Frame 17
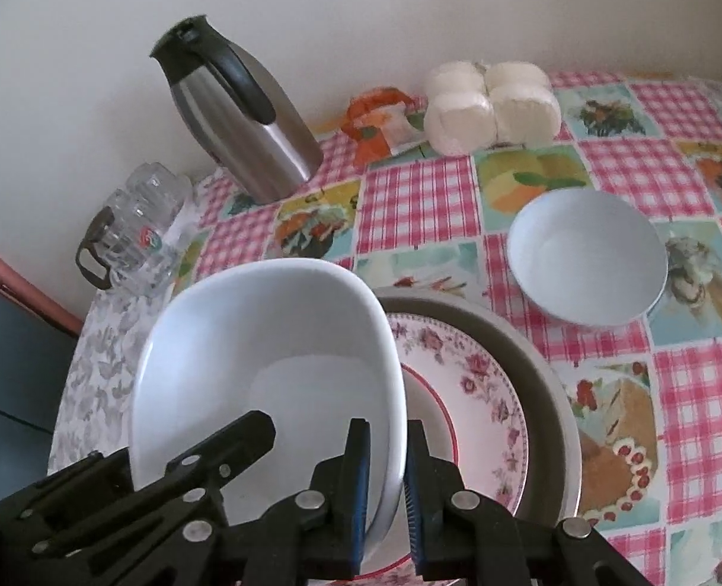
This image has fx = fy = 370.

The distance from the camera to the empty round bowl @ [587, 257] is 0.228m.
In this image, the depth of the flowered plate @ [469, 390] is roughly 0.212m.
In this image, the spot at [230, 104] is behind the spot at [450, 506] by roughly 0.297m.
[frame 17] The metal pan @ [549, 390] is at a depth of 0.172m.
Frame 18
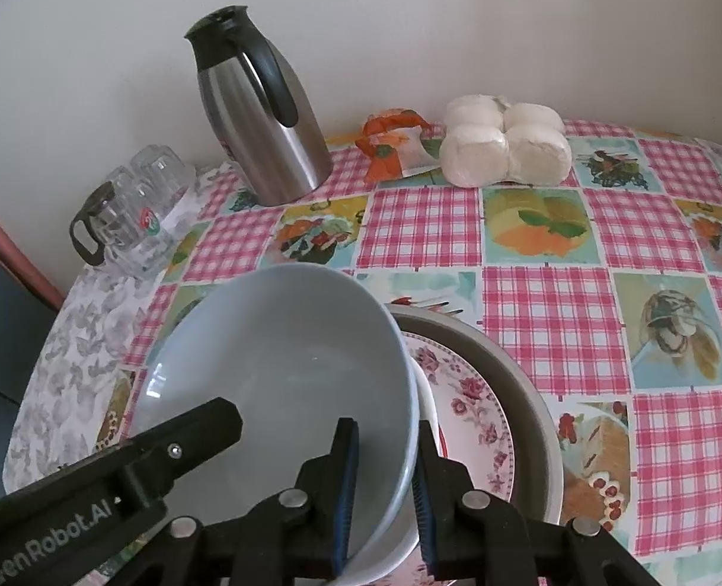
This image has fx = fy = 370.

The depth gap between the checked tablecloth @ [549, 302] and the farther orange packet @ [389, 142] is 0.136m.
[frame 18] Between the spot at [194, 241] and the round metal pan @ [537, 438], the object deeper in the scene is the spot at [194, 241].
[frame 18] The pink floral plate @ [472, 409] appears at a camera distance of 0.210m.
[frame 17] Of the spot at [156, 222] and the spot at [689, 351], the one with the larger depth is the spot at [156, 222].
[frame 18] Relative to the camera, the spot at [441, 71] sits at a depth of 0.470m.
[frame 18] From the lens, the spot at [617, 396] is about 0.216m away.
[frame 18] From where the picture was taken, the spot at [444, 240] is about 0.353m away.
